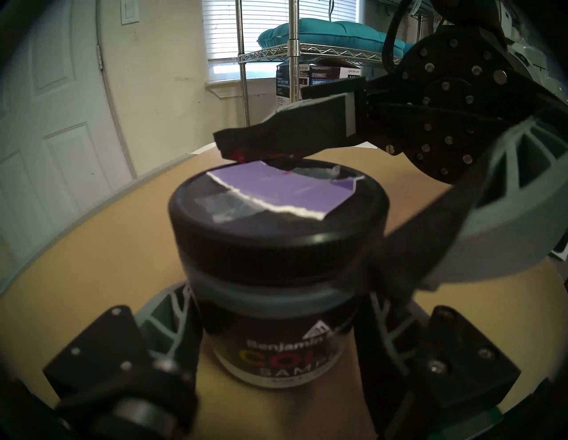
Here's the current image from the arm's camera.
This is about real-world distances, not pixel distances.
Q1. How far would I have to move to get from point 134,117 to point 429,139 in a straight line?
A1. 103.6 cm

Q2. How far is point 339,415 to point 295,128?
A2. 13.1 cm

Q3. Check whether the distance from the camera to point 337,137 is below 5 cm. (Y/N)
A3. N

